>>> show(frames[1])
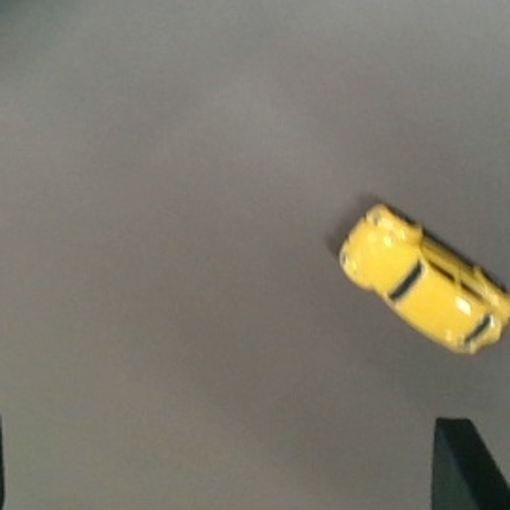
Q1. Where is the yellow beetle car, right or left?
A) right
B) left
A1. A) right

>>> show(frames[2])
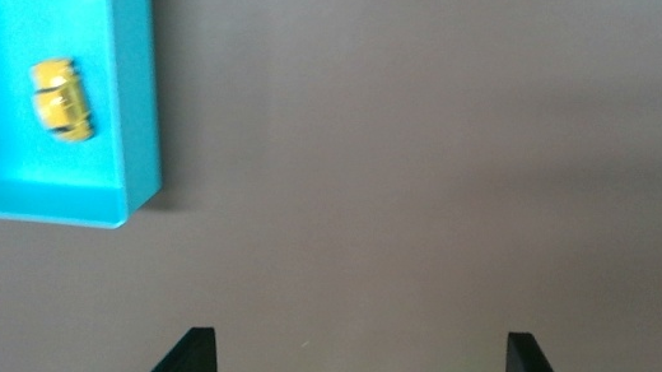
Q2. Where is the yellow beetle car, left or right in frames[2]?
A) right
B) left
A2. B) left

